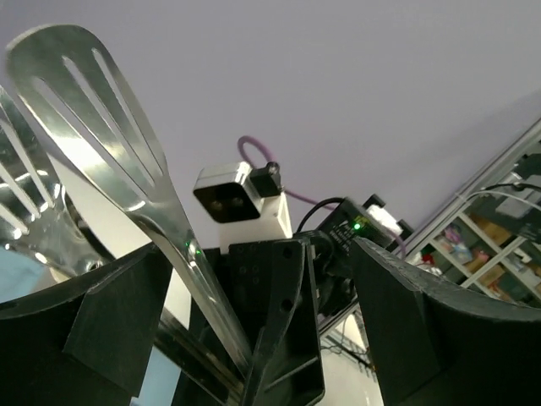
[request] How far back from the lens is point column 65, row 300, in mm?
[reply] The camera is 77 mm from point column 65, row 300.
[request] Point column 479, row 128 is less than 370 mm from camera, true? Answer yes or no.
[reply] no
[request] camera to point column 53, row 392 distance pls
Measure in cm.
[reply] The camera is 7.2 cm from point column 53, row 392.
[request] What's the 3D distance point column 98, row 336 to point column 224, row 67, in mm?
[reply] Approximately 708 mm.
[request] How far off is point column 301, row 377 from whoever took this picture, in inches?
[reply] The camera is 8.4 in from point column 301, row 377.
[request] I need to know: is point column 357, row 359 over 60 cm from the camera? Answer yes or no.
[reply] yes
